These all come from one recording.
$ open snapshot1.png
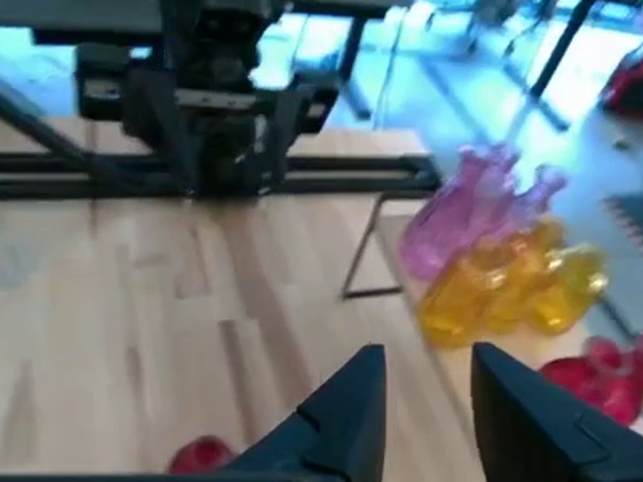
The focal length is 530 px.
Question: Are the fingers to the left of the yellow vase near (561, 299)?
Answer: yes

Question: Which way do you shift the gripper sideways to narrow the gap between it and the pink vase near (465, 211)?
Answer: right

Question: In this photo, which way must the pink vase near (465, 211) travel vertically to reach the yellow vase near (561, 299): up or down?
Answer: down

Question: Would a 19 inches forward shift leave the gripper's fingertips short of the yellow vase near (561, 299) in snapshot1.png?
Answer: no

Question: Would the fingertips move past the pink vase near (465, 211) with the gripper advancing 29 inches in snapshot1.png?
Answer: yes

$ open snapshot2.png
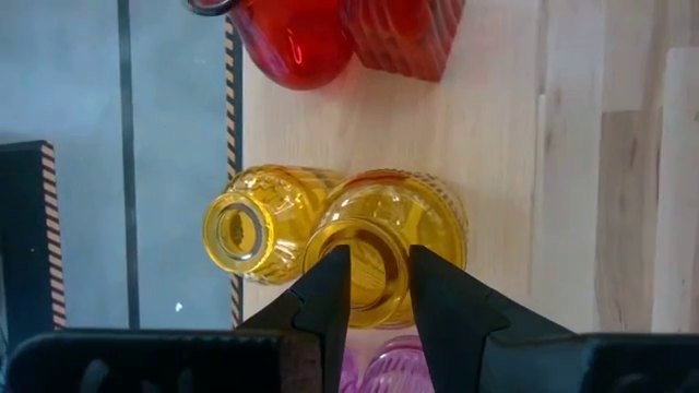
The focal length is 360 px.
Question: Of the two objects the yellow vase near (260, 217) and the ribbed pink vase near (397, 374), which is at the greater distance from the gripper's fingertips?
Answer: the ribbed pink vase

